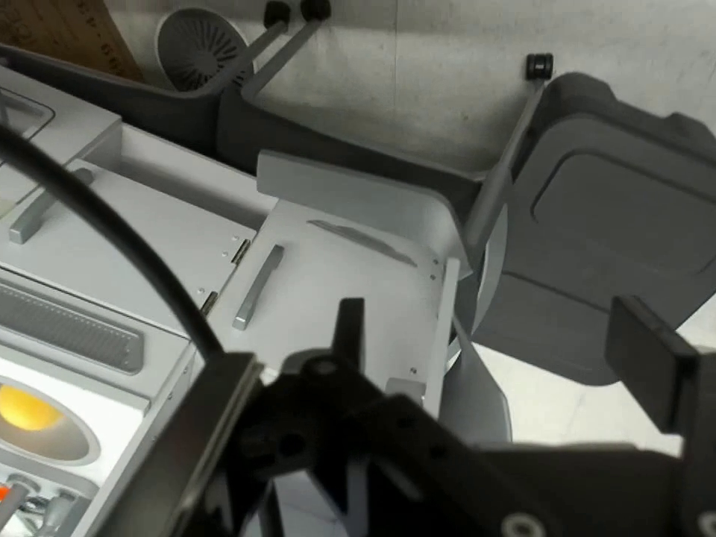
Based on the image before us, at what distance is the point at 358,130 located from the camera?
1.330 meters

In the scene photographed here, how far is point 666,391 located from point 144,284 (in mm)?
564

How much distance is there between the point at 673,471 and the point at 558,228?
0.976 meters

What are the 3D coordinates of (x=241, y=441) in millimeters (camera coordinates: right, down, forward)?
(-22, 33, 107)

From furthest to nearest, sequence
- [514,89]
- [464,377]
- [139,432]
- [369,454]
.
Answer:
[514,89], [464,377], [139,432], [369,454]

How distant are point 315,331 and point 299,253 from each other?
0.384 feet

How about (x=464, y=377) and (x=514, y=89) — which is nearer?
(x=464, y=377)

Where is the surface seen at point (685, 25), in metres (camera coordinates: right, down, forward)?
(0.621, -0.461, 0.999)

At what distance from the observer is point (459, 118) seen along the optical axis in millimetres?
1235

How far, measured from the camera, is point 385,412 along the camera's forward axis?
0.094 meters

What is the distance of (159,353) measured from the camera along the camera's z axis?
1.842 feet

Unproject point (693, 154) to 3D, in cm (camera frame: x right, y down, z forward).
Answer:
(54.0, -18.3, 84.6)

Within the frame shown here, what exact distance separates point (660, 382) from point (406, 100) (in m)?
1.181

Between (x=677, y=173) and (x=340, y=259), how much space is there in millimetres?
585

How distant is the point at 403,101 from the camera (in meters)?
1.243

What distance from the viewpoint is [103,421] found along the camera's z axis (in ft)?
1.794

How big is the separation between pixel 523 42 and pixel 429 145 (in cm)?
31.7

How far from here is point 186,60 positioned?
130.3cm

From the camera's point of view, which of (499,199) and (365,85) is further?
(365,85)

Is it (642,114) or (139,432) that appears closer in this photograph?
(139,432)

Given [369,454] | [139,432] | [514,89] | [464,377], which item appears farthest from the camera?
[514,89]

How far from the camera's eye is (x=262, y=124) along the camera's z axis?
78.0cm

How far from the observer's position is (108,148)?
757mm
